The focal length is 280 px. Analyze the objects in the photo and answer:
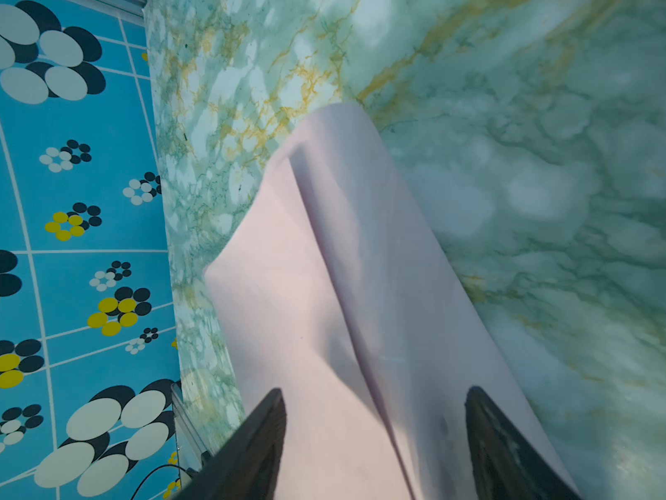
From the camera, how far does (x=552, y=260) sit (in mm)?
110

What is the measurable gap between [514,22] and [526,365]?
147 mm

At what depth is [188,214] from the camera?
46.8 centimetres

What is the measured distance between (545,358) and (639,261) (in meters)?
0.06

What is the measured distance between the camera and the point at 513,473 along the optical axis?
58mm

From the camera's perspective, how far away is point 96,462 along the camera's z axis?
2.182 ft

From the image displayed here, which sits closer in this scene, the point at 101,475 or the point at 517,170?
the point at 517,170

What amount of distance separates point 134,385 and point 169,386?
0.225 feet

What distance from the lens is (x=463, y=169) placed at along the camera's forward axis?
13.3cm

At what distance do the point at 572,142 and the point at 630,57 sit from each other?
0.03 metres

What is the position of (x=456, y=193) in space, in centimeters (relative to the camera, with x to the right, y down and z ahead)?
(6.6, -2.8, 13.8)

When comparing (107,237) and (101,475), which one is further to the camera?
(101,475)

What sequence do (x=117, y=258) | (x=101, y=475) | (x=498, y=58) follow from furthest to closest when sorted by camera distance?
1. (x=101, y=475)
2. (x=117, y=258)
3. (x=498, y=58)

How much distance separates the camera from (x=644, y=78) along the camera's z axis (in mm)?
80

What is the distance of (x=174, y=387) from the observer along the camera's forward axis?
2.371 ft

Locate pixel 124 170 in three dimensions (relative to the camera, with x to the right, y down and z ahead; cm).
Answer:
(-38.9, -14.4, 59.5)

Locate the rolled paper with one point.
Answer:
(342,281)

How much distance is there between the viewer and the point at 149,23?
19.10 inches
